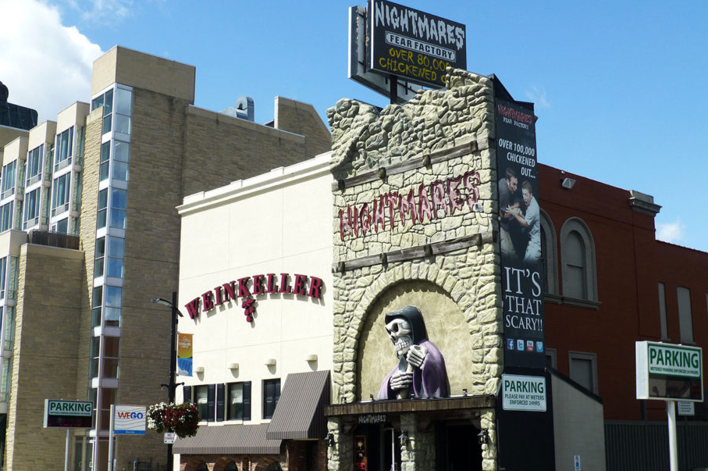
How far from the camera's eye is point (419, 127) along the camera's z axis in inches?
1173

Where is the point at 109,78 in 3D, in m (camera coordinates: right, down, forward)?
(-13.30, -8.54, 48.64)

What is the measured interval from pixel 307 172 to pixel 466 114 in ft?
27.0

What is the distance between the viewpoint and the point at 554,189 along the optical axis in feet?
104

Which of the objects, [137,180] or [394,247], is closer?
[394,247]

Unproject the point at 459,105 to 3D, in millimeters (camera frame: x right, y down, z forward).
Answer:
(3345, -4113, 28389)

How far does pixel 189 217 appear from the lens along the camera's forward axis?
132 feet

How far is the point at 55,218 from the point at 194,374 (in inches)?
753

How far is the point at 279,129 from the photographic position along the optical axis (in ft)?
176

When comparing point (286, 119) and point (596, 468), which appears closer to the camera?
point (596, 468)

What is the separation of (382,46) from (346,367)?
12021 mm

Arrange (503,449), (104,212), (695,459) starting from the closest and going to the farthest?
1. (503,449)
2. (695,459)
3. (104,212)

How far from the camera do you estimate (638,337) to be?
111 ft

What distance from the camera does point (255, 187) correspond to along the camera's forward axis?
3677 cm

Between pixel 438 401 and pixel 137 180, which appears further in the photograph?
pixel 137 180

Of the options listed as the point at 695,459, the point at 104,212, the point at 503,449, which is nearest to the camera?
the point at 503,449

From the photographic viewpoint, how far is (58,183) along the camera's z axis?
52.8 metres

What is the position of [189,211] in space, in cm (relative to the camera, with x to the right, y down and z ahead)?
(-740, -109, 4014)

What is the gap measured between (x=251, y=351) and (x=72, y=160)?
21416 mm

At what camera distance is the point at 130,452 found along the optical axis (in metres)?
44.9

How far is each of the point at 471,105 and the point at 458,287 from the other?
5.72 meters

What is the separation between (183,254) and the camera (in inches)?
1573

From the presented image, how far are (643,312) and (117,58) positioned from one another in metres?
30.4
